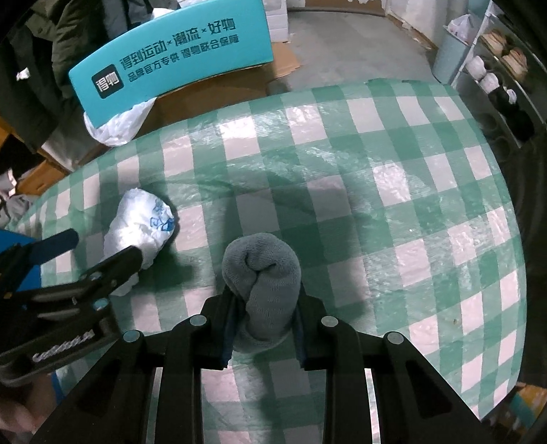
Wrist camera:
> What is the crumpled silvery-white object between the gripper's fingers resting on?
It is resting on the checked cloth.
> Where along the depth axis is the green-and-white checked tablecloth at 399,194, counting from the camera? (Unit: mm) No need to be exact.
The scene depth at the green-and-white checked tablecloth at 399,194 is 167 millimetres.
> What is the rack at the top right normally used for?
It is normally used for storing shoes.
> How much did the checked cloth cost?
Can't tell from the photo.
